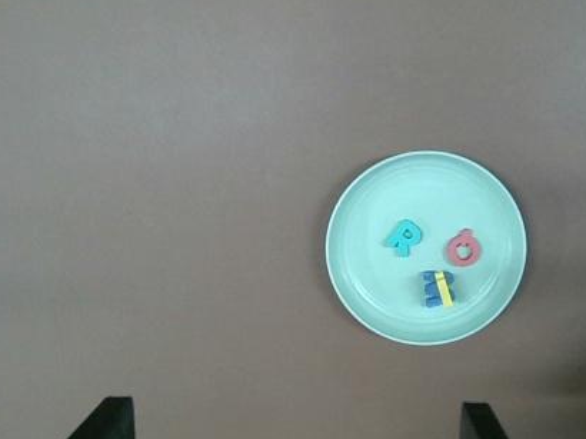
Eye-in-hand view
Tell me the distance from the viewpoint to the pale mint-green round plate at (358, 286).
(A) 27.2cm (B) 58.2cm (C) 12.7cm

(B) 58.2cm

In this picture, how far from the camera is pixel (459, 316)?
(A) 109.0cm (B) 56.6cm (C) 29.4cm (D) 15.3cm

(B) 56.6cm

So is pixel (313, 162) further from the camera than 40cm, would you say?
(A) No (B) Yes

(B) Yes

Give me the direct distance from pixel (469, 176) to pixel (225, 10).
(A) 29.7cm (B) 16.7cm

(A) 29.7cm

